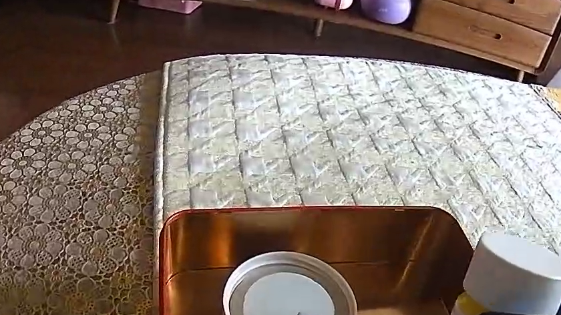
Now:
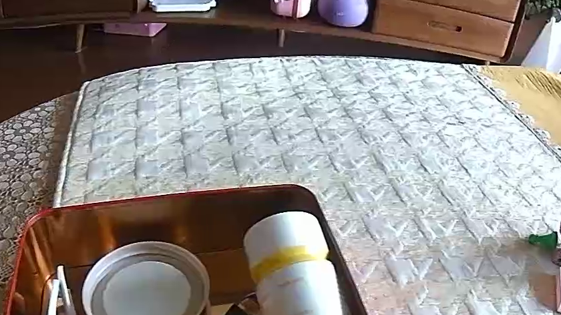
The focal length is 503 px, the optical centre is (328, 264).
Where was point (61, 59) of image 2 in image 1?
[93, 28]
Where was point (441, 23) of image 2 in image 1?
[481, 29]
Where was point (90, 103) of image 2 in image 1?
[179, 87]
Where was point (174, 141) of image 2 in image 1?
[276, 138]
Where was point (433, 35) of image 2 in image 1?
[472, 40]
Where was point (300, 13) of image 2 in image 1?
[342, 5]
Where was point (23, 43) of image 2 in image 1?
[54, 9]
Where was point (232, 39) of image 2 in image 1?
[270, 25]
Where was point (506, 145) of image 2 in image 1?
out of view
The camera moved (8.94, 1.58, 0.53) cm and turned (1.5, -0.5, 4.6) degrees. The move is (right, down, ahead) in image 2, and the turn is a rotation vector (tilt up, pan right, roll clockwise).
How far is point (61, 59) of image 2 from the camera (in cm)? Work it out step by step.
Match in image 1: (93, 28)
Lens distortion: too large to triangulate
Depth by eye ≈ 155.5 cm
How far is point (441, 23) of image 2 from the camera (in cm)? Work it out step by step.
Match in image 1: (481, 29)
Lens distortion: too large to triangulate
Depth by eye ≈ 153.9 cm
